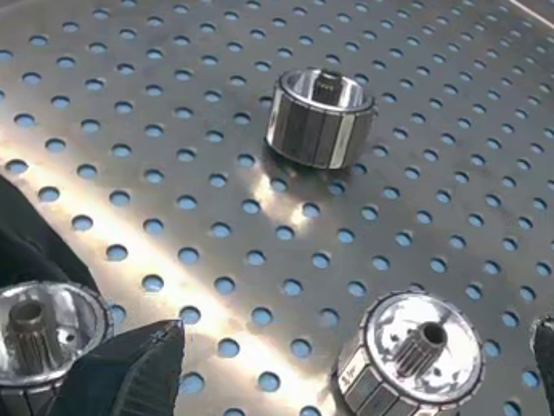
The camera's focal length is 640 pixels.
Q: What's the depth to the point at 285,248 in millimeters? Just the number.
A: 216
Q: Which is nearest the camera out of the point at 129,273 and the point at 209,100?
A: point at 129,273
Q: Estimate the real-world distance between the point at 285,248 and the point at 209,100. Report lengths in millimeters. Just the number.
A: 75
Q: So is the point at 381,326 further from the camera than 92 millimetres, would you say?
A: yes
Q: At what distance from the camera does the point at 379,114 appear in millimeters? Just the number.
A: 274
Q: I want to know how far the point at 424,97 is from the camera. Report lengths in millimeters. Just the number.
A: 291
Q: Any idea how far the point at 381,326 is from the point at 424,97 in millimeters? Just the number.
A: 149
